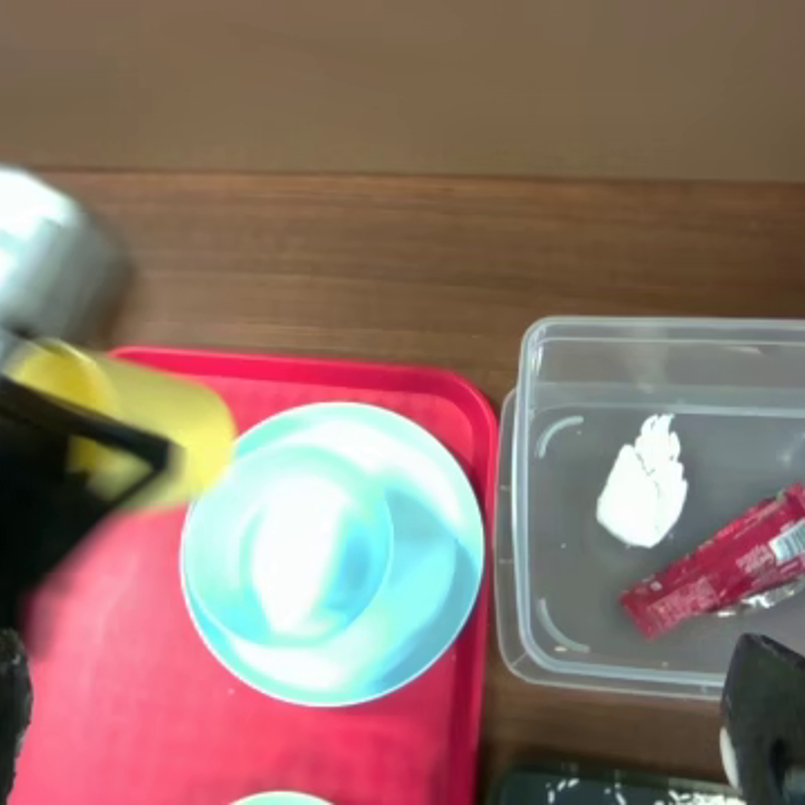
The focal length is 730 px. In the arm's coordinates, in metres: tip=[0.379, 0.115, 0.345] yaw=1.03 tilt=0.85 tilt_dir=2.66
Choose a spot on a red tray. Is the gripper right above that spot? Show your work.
Red tray: at (155, 730)
Spot straight below the gripper: (418, 713)
Error right in the image ≈ -0.154 m
Error up in the image ≈ -0.011 m
Image right, in the arm's axes = (cos(yaw), sin(yaw)) = (cos(1.03), sin(1.03)) = (0.515, 0.857)
Image up, in the arm's axes = (-sin(yaw), cos(yaw)) = (-0.857, 0.515)
Move = error right × image right + error up × image up = -0.154 × (0.515, 0.857) + (-0.011) × (-0.857, 0.515) = (-0.070, -0.138) m
Goal = tip + move = (0.379, 0.115) + (-0.070, -0.138) = (0.309, -0.023) m
Length of the move = √((-0.070)² + (-0.138)²) = 0.155 m
Lined up (within 0.02 m)? 0.155 ≥ 0.02, so no
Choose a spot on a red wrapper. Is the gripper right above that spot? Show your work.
Red wrapper: at (777, 546)
Spot straight below the gripper: (418, 713)
Error right in the image ≈ 0.209 m
Error up in the image ≈ 0.089 m
Image right, in the arm's axes = (cos(yaw), sin(yaw)) = (cos(1.03), sin(1.03)) = (0.515, 0.857)
Image up, in the arm's axes = (-sin(yaw), cos(yaw)) = (-0.857, 0.515)
Move = error right × image right + error up × image up = 0.209 × (0.515, 0.857) + 0.089 × (-0.857, 0.515) = (0.031, 0.225) m
Goal = tip + move = (0.379, 0.115) + (0.031, 0.225) = (0.410, 0.340) m
Length of the move = √(0.031² + 0.225²) = 0.227 m
Lined up (within 0.02 m)? 0.227 ≥ 0.02, so no
